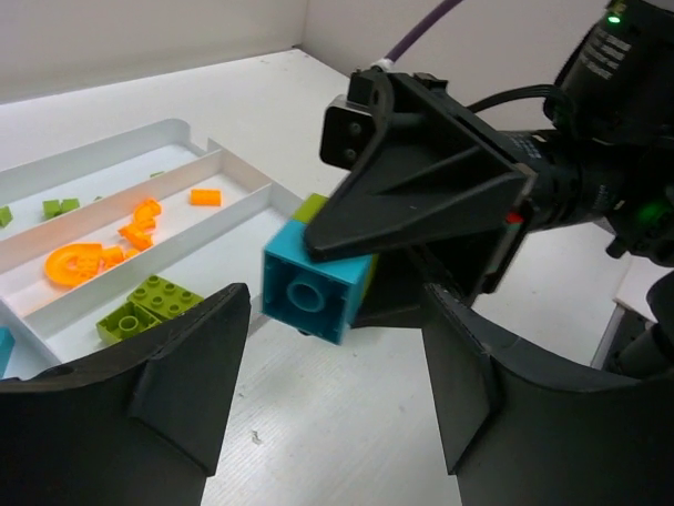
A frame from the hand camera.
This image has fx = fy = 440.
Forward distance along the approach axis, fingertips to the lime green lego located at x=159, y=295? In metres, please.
The approach-axis offset between the TCP and the lime green lego located at x=159, y=295 is 0.107 metres.

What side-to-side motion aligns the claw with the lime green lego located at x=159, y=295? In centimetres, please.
The side offset from the fingertips to the lime green lego located at x=159, y=295 works out to 15.4 centimetres to the left.

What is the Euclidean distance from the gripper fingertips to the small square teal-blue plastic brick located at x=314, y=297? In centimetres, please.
From the fingertips, the distance to the small square teal-blue plastic brick located at x=314, y=297 comes to 0.9 centimetres.

